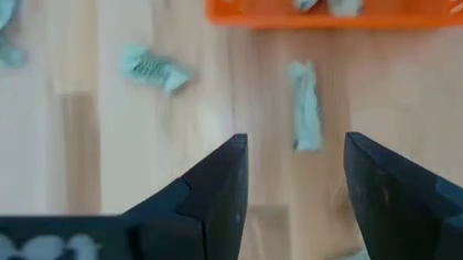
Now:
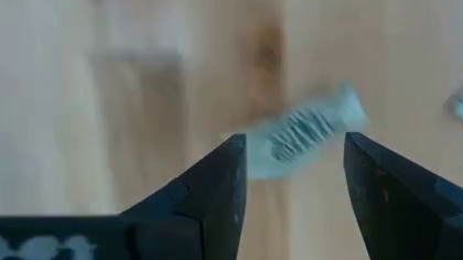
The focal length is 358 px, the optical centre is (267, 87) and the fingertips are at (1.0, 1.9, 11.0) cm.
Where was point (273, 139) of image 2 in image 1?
out of view
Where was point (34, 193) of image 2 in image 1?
out of view
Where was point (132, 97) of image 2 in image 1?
[255, 236]
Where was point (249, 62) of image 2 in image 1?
[332, 218]
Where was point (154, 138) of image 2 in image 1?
out of view
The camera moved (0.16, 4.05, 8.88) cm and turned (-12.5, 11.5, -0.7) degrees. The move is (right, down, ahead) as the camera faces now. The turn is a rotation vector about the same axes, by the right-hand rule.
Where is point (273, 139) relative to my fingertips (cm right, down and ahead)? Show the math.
Match in image 1: out of view, so can't triangulate
Depth ≈ 15.6 cm
Right of the camera = (x - centre x) · depth / focal length = (273 - 267) · 15.6 / 358 = 0.3 cm
Down from the camera = (y - centre y) · depth / focal length = (139 - 87) · 15.6 / 358 = 2.3 cm
From the fingertips = (right, down, depth) - fingertips = (0.3, 2.3, 15.6) - (1.0, 1.9, 11.0) = (-0.7, 0.4, 4.6) cm
Would the fingertips close on that exact spot? no
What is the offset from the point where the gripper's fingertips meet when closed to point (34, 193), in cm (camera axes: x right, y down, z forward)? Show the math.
Match in image 1: out of view, so can't triangulate
Depth ≈ 15.6 cm
Right of the camera ≈ -10.3 cm
Down from the camera ≈ 4.7 cm
From the fingertips = (right, down, depth) - fingertips = (-10.3, 4.7, 15.6) - (1.0, 1.9, 11.0) = (-11.3, 2.8, 4.6) cm
Would the fingertips close on that exact spot? no
